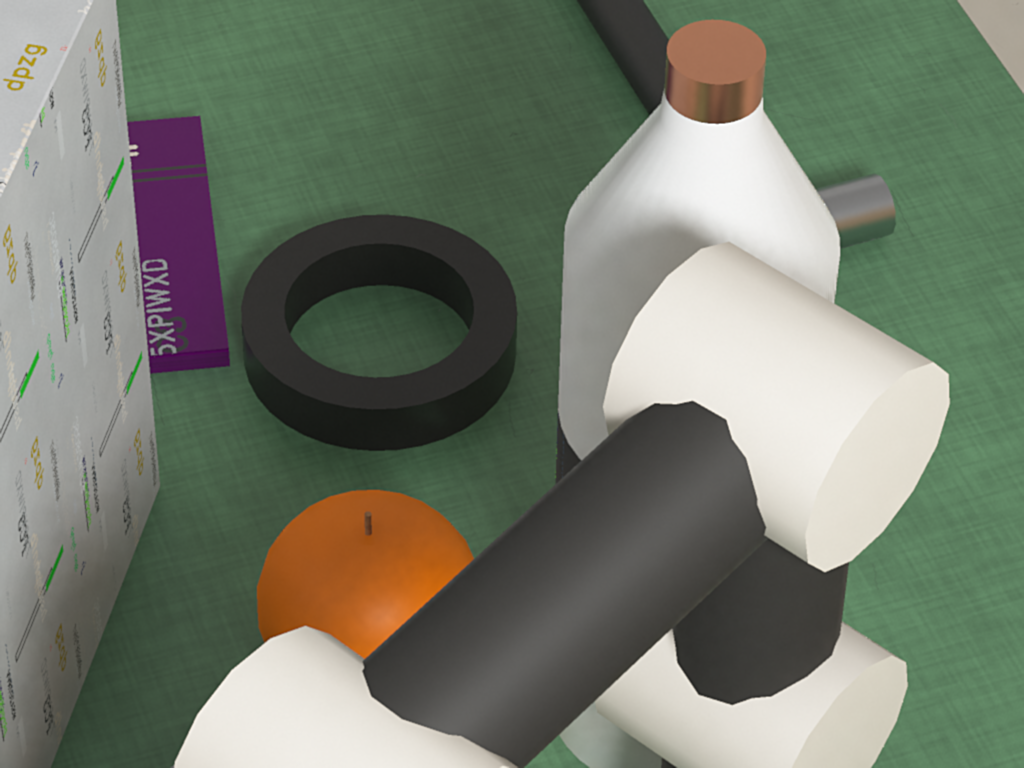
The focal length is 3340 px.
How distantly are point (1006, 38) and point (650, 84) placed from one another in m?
1.253

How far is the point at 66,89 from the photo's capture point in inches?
42.65

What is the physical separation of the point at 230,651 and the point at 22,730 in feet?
0.359

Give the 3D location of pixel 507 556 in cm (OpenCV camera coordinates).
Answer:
(-0.1, 4.8, 92.3)

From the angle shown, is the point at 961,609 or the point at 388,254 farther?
the point at 388,254

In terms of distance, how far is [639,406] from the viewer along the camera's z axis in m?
0.947

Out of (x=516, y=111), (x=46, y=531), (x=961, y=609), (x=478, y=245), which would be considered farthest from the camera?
(x=516, y=111)

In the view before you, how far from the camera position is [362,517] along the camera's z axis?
46.86 inches

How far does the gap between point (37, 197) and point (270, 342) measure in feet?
0.857

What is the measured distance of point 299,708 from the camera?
900 millimetres

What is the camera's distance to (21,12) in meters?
1.091

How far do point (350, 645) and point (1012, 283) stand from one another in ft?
1.196

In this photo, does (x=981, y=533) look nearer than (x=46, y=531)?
No

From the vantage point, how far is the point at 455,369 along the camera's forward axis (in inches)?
51.70

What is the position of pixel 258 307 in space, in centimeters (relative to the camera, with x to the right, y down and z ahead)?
(-10.1, -3.1, 133.6)

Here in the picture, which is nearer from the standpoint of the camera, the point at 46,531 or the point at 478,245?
the point at 46,531

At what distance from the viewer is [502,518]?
129.1cm

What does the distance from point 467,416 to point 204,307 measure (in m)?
0.121

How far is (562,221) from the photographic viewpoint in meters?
1.408

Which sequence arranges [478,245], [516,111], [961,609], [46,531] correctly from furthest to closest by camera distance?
[516,111]
[478,245]
[961,609]
[46,531]

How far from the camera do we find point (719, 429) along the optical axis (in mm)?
929

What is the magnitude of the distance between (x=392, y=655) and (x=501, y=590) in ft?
0.114

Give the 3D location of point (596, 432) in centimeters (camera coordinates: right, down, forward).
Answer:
(2.7, 1.6, 108.5)
